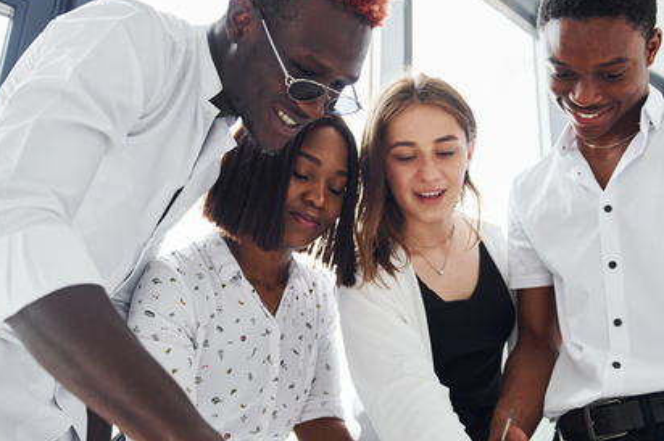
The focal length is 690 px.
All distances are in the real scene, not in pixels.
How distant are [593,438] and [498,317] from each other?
312 millimetres

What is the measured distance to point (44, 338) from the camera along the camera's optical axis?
0.52m

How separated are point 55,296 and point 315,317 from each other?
87 centimetres

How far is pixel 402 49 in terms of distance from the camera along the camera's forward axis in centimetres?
259

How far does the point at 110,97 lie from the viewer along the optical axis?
720 mm

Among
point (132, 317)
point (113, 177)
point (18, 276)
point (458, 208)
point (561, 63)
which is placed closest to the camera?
point (18, 276)

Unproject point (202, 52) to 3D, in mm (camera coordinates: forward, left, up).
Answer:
(984, 181, 234)

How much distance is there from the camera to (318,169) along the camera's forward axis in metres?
1.35

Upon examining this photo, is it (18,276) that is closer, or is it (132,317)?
(18,276)

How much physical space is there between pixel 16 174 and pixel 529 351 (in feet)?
3.29

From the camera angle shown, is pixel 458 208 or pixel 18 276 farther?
pixel 458 208

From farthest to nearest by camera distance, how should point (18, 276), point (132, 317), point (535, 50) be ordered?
point (535, 50) > point (132, 317) > point (18, 276)

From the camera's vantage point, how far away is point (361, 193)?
4.79 feet

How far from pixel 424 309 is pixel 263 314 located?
1.02 ft

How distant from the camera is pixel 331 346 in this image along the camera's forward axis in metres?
1.40

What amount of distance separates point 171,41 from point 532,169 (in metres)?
0.87

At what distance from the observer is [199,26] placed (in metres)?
1.06

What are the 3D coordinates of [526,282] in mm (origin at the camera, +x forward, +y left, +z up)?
(1373, -389, -125)

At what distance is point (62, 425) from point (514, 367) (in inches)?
32.0

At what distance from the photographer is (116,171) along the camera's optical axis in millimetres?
860

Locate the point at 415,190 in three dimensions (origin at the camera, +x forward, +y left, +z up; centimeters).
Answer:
(143, -17, 6)

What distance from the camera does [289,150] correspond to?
132cm

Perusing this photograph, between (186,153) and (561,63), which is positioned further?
(561,63)
